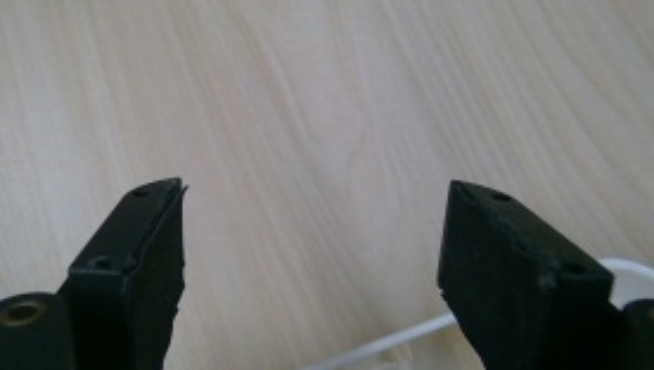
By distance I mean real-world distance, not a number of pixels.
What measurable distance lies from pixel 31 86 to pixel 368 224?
173 millimetres

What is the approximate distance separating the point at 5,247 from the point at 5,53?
0.10m

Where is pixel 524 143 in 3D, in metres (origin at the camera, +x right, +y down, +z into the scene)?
(0.091, -0.019, 0.252)

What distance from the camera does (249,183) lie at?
232 millimetres

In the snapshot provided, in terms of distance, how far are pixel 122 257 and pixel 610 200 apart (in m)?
0.24

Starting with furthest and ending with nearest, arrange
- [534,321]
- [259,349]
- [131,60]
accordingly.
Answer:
1. [131,60]
2. [259,349]
3. [534,321]

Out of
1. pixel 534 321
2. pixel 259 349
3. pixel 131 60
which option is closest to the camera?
pixel 534 321

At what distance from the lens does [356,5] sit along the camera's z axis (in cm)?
26.2

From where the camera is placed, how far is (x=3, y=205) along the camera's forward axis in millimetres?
216

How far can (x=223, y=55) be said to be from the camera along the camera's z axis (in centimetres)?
24.8

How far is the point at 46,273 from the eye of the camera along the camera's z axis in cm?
21.1

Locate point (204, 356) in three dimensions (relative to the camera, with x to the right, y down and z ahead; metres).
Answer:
(-0.051, 0.072, 0.210)

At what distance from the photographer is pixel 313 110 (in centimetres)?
24.5

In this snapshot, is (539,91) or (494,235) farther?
(539,91)

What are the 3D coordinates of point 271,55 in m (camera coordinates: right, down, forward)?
(-0.028, -0.063, 0.250)

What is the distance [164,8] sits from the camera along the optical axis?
25.1 cm

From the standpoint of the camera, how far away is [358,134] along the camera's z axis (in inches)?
9.62

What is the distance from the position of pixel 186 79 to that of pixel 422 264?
13.9 cm

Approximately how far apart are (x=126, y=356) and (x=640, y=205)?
24.8 cm

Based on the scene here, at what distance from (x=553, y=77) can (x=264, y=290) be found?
172 millimetres

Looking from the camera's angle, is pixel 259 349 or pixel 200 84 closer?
pixel 259 349

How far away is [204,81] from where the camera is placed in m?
0.24
